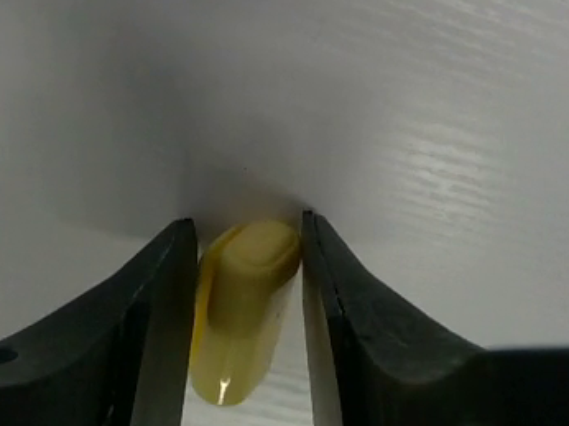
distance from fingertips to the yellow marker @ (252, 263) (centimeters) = 1.4
